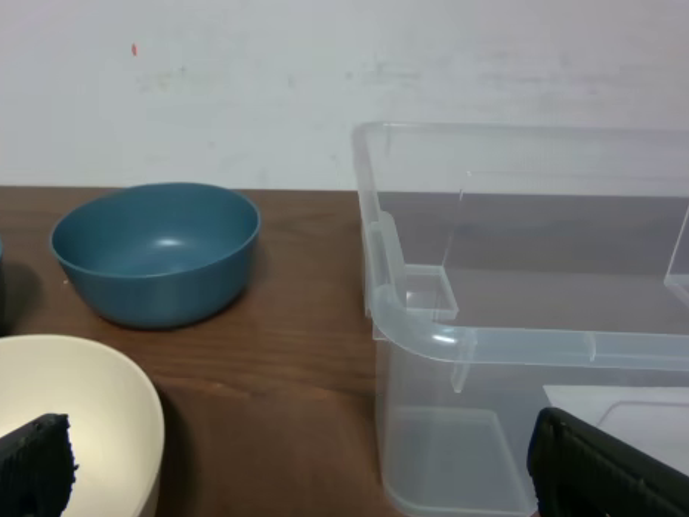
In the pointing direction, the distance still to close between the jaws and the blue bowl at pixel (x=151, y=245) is 0.358m.
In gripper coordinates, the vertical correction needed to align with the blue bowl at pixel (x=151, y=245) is 0.115m down.
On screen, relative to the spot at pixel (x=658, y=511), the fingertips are higher.
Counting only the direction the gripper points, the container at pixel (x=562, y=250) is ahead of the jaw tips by 0.318m.
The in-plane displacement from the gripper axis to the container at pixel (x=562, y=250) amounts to 0.241m to the right and 0.101m down.
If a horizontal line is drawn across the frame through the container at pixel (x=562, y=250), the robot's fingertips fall below it.
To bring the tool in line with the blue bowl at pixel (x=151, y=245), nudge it left.
